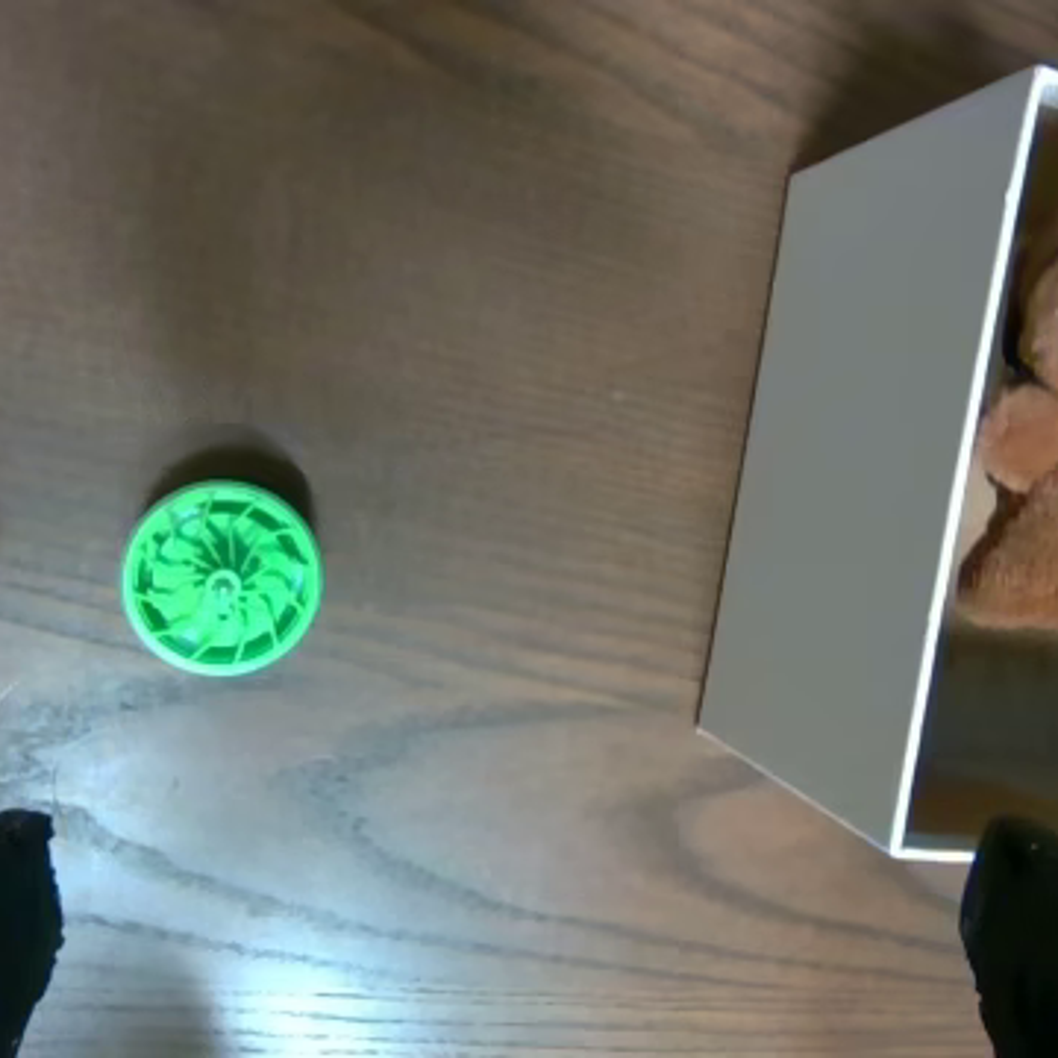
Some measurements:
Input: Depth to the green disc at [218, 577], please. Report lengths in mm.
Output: Approx. 249 mm.
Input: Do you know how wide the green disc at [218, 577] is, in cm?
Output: Approx. 5.1 cm.
